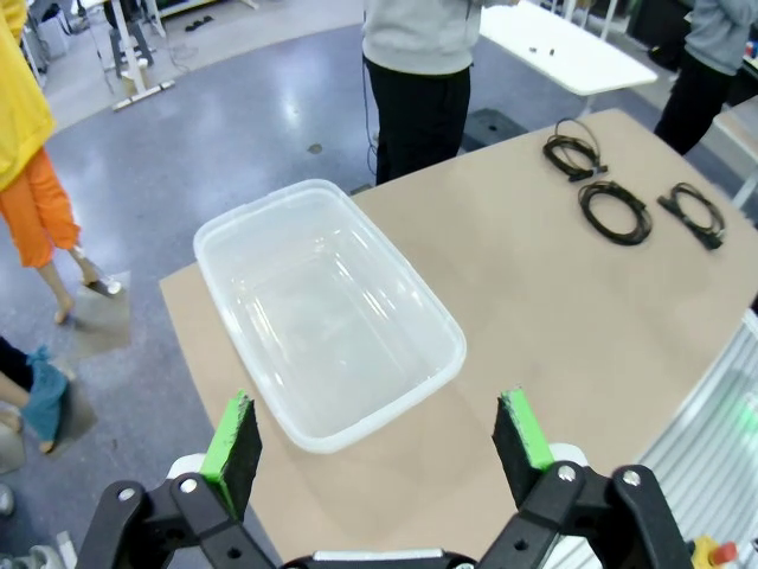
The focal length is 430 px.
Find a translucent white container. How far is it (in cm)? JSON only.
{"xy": [346, 340], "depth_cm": 56.3}
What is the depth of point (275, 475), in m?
0.464
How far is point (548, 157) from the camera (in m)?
0.796
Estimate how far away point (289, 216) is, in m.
0.583
